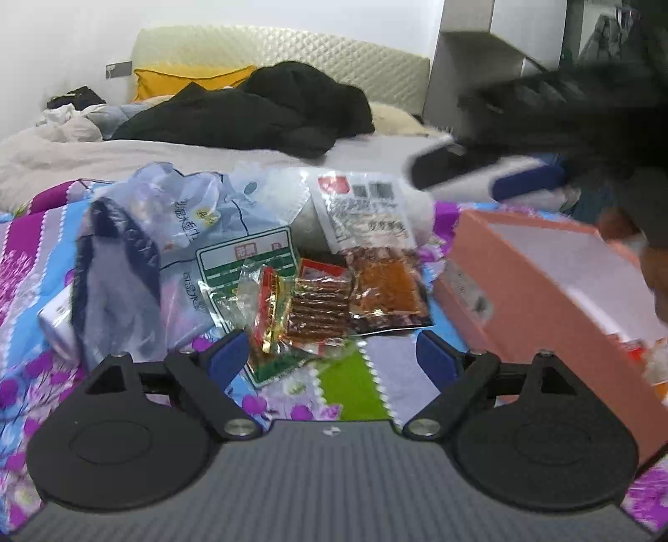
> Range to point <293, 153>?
About 614 mm.
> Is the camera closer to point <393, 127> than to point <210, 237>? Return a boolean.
false
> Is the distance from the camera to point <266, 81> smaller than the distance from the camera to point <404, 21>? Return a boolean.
true
